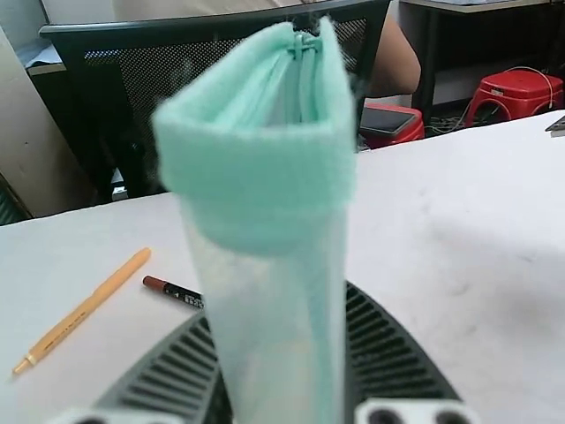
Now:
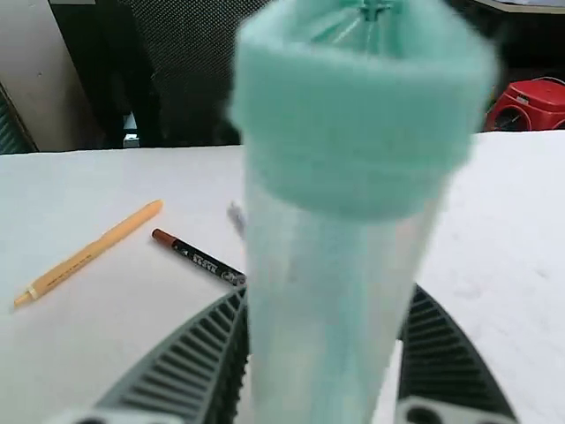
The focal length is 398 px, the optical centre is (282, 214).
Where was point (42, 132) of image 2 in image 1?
[35, 198]
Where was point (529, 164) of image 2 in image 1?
[502, 155]
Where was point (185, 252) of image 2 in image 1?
[176, 294]
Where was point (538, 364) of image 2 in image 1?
[536, 351]
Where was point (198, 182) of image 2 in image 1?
[183, 223]
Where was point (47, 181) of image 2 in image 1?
[37, 246]
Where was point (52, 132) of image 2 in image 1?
[45, 196]
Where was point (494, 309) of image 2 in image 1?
[485, 303]
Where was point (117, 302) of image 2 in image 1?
[114, 355]
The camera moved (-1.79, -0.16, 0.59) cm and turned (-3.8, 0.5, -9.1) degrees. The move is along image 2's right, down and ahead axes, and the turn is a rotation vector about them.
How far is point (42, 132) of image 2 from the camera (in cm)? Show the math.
In image 1: (35, 198)
Lens distortion: small
Corrected for the turn = (35, 198) rotated by (3.8, -0.5, 9.1) degrees = (36, 132)
Disparity in x = 36 - 42 = -6 px, too small to triangulate
Estimated depth ≈ 101.6 cm
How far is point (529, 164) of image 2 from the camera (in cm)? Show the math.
In image 1: (502, 155)
Lens distortion: small
Corrected for the turn = (502, 155) rotated by (3.8, -0.5, 9.1) degrees = (508, 164)
Disparity in x = 508 - 529 = -21 px
Pixels from centre = 508 - 282 = 226 px
Depth = (focal length * move right - pixels from centre * move ahead) / disparity = (398 * (-1.79) - 226 * 0.59) / (-21) = (-712.42 - 133.34) / (-21) = -845.76 / (-21) = 40.3 cm
